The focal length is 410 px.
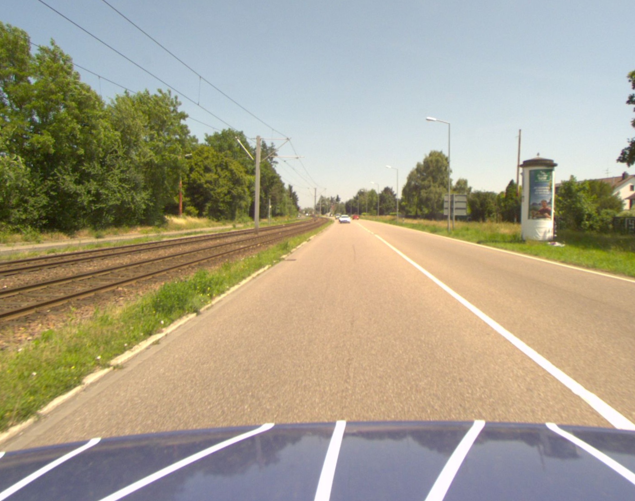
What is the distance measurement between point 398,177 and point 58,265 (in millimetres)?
51307

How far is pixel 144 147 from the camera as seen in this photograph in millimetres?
32796

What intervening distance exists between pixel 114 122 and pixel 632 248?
32481mm

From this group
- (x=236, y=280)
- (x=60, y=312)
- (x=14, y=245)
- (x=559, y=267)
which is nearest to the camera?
(x=60, y=312)

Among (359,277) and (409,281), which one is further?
(359,277)

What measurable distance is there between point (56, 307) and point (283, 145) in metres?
24.6

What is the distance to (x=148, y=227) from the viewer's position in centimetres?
3585

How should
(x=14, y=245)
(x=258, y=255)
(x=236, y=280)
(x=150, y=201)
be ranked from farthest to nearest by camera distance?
(x=150, y=201)
(x=14, y=245)
(x=258, y=255)
(x=236, y=280)

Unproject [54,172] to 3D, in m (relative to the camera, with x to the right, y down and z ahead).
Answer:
(-15.04, -4.59, 24.29)

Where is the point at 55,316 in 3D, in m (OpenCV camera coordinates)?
(-4.29, 1.05, 7.17)

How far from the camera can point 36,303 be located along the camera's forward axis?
27.3 feet

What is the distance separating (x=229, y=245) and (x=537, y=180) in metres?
15.3

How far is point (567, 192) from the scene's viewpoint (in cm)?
3409

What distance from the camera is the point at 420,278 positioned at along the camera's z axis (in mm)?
10344

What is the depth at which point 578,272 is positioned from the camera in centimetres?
1099

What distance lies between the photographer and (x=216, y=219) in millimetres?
59640

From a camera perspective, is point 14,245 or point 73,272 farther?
point 14,245

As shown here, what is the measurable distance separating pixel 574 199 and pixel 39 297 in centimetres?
3867

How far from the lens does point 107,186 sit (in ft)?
94.2

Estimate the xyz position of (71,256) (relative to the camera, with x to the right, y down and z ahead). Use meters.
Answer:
(-8.49, 0.15, 14.90)

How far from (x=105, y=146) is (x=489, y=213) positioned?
137 ft

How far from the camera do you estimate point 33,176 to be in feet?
75.3

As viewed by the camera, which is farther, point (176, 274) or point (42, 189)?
point (42, 189)
